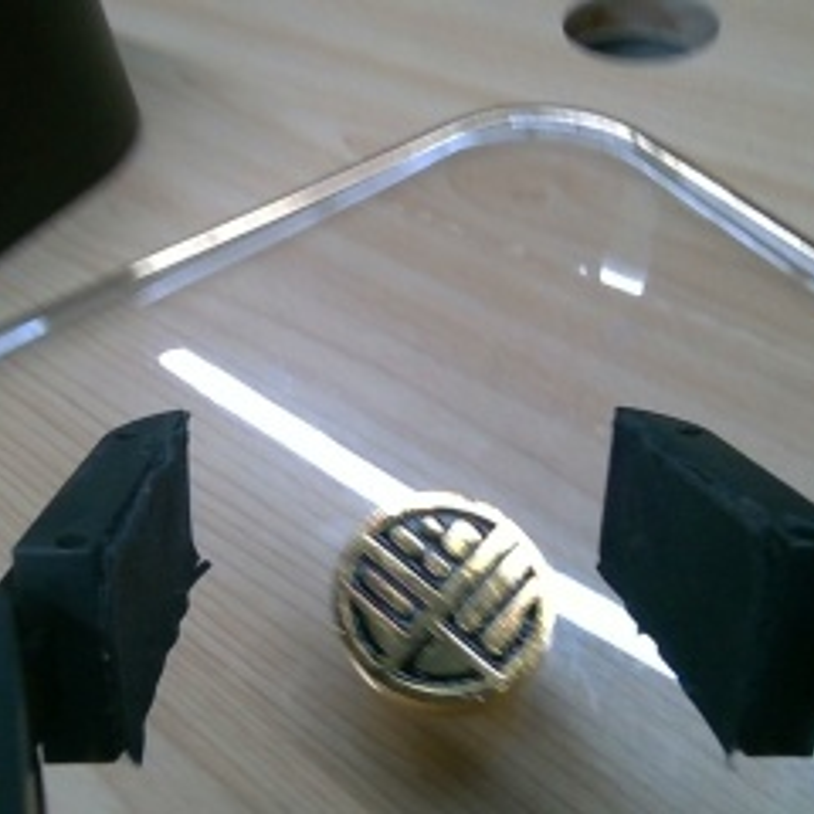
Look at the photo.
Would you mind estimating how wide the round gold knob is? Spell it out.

thirty-two millimetres

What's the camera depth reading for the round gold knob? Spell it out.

one hundred nine millimetres

